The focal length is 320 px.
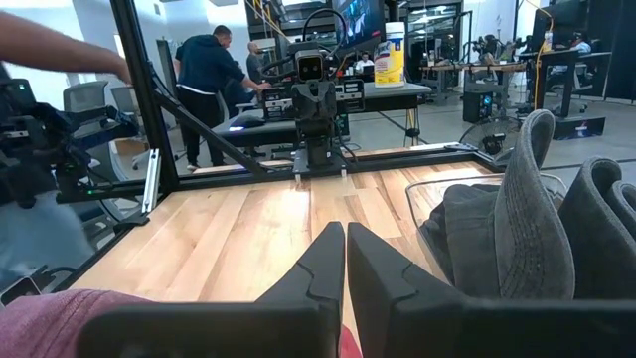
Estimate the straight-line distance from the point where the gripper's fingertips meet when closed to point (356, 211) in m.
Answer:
0.471

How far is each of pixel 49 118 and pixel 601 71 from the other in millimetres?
6161

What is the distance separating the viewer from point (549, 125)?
0.788ft

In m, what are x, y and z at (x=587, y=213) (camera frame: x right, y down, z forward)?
(0.157, 0.018, 0.183)

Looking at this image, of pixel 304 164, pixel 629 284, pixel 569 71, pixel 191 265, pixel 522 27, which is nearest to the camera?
pixel 629 284

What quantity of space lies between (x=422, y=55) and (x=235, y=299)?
222.52 inches

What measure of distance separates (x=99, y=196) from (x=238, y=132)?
0.466 meters

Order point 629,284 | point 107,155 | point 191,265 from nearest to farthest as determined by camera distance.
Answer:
point 629,284 → point 191,265 → point 107,155

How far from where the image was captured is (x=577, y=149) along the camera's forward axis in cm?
348.4

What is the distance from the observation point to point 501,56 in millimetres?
4595

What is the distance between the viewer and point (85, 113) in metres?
0.820

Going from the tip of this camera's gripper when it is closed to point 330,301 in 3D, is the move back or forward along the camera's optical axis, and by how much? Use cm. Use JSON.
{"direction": "back", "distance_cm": 5.1}

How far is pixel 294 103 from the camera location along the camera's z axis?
566 mm

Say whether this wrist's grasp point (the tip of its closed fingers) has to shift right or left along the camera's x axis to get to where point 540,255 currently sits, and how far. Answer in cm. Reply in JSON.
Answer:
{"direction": "right", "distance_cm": 11.3}

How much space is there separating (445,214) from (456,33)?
563.8cm

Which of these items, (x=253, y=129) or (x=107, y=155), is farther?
(x=107, y=155)

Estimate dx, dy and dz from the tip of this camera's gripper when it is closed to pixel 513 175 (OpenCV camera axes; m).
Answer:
(0.116, -0.022, 0.095)

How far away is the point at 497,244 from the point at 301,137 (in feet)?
1.903

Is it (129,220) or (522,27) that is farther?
(522,27)

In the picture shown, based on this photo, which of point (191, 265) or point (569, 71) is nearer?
point (191, 265)

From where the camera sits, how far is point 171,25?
4.553 meters

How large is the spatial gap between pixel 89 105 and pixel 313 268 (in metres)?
2.044

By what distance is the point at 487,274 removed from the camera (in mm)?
231

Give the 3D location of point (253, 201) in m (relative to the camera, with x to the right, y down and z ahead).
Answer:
(-0.127, 0.041, 0.666)

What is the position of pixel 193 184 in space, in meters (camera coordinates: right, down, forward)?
(-0.297, 0.007, 0.782)

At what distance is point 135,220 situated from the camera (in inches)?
24.40

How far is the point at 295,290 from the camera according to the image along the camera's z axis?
61 millimetres
